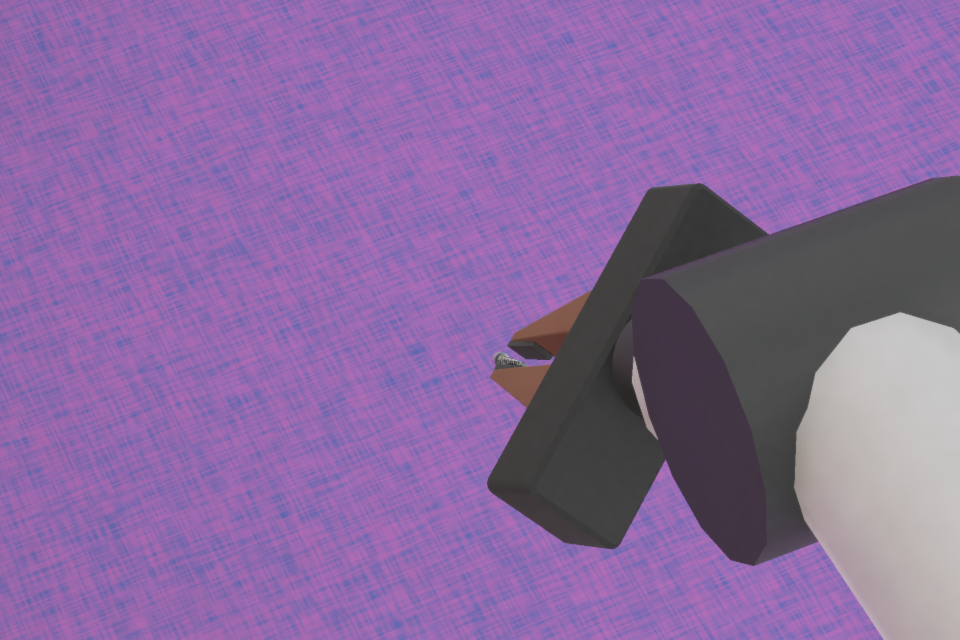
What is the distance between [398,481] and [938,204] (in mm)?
1338

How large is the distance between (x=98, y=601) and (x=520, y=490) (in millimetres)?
1194

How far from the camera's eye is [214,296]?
7.561 feet

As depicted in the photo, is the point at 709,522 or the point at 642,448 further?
the point at 642,448

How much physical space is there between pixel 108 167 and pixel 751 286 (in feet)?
5.159

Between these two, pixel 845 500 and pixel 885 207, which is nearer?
pixel 845 500

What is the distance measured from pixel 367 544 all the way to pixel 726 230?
117.9cm

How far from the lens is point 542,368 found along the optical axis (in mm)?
1052

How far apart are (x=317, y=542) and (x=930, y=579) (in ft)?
4.652

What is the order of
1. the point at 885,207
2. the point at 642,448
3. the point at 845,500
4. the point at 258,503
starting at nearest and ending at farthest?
the point at 845,500
the point at 885,207
the point at 642,448
the point at 258,503

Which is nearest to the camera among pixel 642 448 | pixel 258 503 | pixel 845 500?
pixel 845 500

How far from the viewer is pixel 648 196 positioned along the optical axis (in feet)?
3.405

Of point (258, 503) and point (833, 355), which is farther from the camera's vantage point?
point (258, 503)

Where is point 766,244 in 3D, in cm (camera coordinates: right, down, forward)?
(8.8, -2.3, 88.5)

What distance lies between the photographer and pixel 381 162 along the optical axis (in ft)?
7.835

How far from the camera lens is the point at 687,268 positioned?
884 millimetres

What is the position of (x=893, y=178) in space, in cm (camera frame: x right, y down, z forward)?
(34.3, -11.7, 238.1)

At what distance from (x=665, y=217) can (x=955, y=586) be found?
0.281m

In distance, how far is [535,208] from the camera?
92.92 inches

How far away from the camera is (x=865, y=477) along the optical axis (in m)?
0.814

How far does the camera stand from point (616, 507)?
99.7cm

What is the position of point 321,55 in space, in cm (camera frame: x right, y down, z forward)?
(-13.6, -22.6, 245.8)

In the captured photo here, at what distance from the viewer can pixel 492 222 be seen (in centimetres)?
235.1
